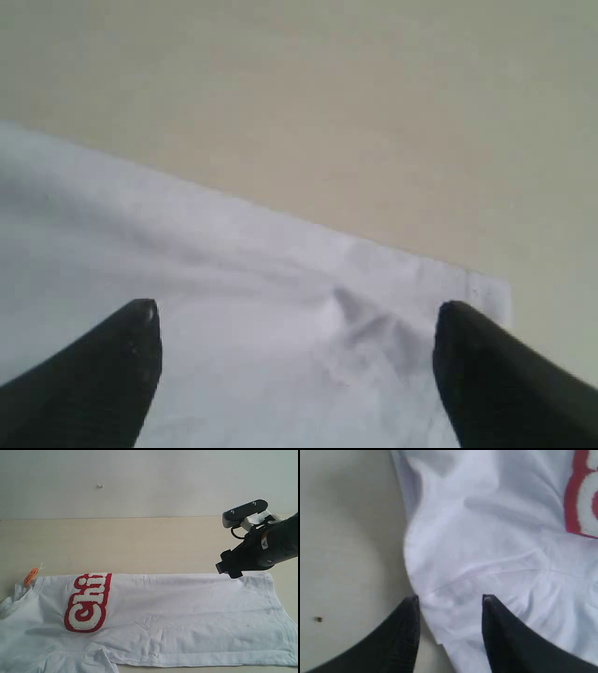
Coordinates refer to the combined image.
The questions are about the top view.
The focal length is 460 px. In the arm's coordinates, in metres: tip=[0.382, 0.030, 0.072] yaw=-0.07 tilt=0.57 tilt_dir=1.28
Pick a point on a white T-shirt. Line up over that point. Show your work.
White T-shirt: pixel (355, 317)
Going straight down, the gripper lands at: (262, 316)
Error right in the picture ~ 0.044 m
Error up in the picture ~ 0.000 m
Picture right, in the arm's axes = (cos(yaw), sin(yaw)) = (cos(-0.07), sin(-0.07)) = (0.998, -0.070)
Picture up, in the arm's axes = (-sin(yaw), cos(yaw)) = (0.070, 0.998)
Move = error right * picture right + error up * picture up = 0.044 * (0.998, -0.070) + 0.000 * (0.070, 0.998) = (0.044, -0.003) m
Goal = tip + move = (0.382, 0.030) + (0.044, -0.003) = (0.426, 0.027) m
Distance to move = sqrt(0.044**2 + (-0.003)**2) = 0.044 m
Lined up to begin with (within 0.02 m)? 0.044 >= 0.02, so no
